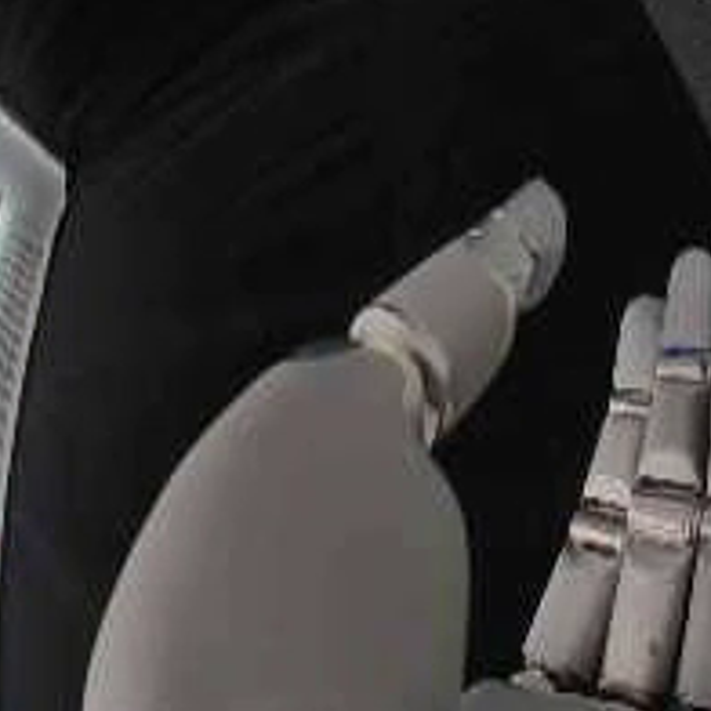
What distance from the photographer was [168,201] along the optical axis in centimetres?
155.3

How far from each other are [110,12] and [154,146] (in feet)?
1.268

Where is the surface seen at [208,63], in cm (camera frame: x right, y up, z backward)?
(-51.8, 76.6, -156.4)

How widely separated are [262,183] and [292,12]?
1.539ft

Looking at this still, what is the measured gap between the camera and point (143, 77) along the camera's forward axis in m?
1.521

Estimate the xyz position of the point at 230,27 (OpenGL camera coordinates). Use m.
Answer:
(-0.442, 0.840, -1.506)

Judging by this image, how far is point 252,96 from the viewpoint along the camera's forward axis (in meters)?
1.477

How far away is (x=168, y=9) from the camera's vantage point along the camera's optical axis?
1397 mm

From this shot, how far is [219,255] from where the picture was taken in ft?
4.746

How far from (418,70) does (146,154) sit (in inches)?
37.02

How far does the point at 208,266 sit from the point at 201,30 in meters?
0.618

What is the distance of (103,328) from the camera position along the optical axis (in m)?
1.605

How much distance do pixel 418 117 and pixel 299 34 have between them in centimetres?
49.8

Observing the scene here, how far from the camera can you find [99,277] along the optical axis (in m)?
1.637

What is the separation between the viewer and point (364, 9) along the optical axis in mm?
1364

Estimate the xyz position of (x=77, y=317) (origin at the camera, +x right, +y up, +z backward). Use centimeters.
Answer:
(-98.4, 11.7, -165.9)

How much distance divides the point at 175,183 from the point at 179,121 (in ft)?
0.576

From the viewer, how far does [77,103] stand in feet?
4.870
